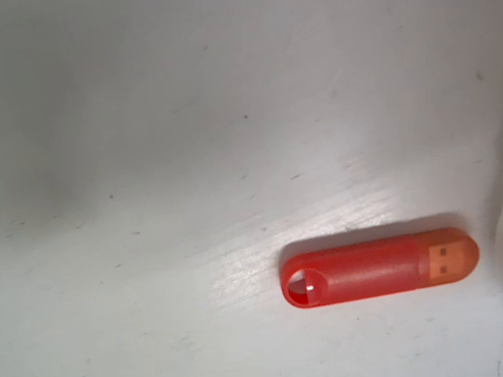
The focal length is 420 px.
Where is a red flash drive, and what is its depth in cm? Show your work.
Position in the image: (405, 262)
Edges: (282, 285), (478, 250)
Apparent size = √((478 - 282)² + (285 - 250)²) = 199 px
True size ≈ 6.4 cm
Depth = focal length · true size / apparent size = 420 · 6.4 / 199 = 13.5 cm
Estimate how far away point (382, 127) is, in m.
0.125
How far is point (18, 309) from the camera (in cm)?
14.8
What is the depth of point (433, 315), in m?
0.153
